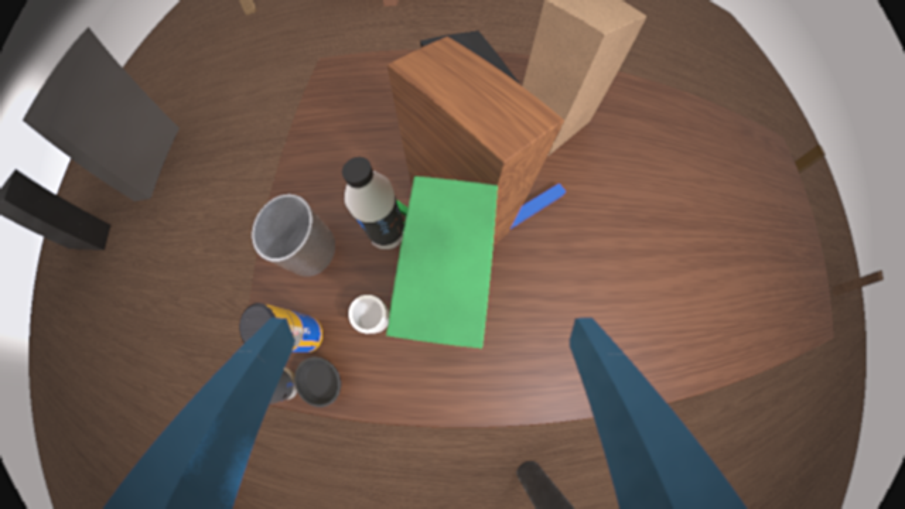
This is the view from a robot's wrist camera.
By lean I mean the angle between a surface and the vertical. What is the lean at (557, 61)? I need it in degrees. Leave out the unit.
0
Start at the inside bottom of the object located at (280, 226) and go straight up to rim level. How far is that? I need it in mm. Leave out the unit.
89
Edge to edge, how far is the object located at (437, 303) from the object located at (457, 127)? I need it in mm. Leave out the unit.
14
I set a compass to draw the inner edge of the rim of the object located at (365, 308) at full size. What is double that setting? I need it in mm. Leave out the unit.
41
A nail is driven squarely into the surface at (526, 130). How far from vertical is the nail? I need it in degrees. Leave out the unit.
0
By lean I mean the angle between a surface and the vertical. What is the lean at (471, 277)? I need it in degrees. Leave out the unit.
90
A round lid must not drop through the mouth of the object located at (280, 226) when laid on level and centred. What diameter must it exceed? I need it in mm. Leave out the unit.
85
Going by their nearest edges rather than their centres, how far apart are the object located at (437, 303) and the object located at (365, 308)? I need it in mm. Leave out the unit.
46
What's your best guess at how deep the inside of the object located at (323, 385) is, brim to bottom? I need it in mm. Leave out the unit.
19
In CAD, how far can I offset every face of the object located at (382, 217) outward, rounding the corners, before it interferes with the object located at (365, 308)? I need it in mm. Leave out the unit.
74
